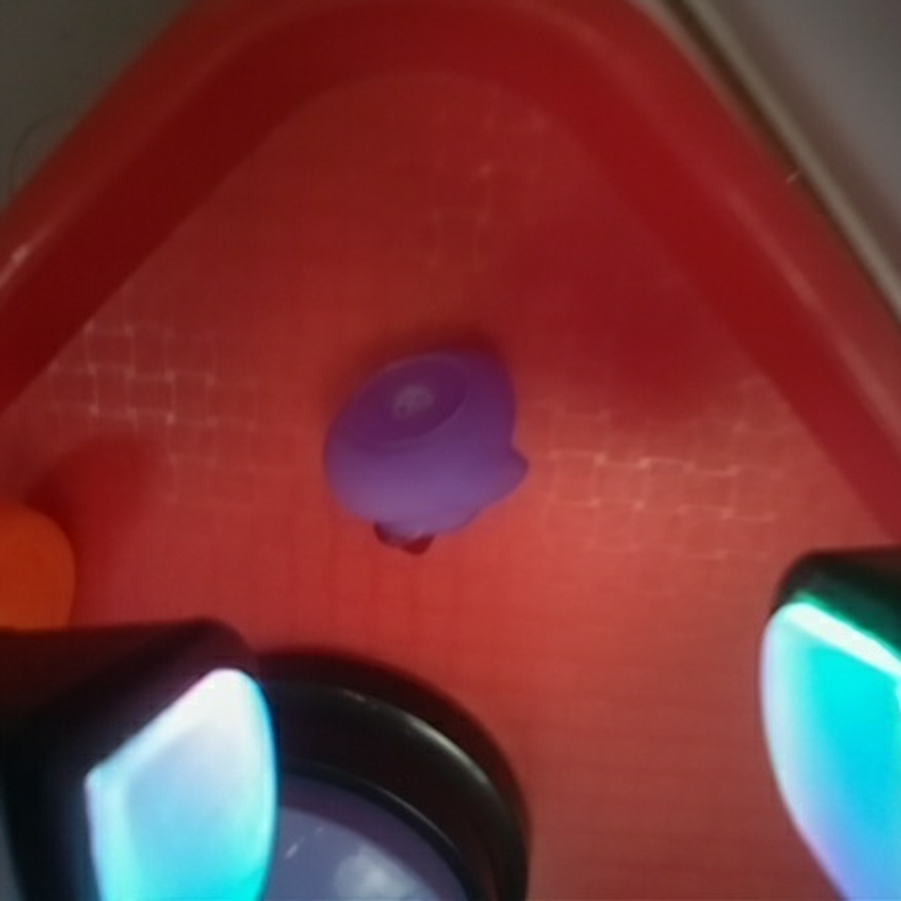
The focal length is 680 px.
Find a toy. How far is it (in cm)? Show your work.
Pixel: (423, 440)
Edge pixels: (325, 472), (514, 425)
Span in pixels = sqrt((514 - 325)^2 + (472 - 425)^2) = 195 px
Actual span ≈ 3.1 cm
Depth = focal length * actual span / span in pixels = 680 * 3.1 / 195 = 10.8 cm
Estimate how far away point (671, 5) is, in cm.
10.0
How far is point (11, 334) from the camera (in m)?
0.110
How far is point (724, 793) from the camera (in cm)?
12.8
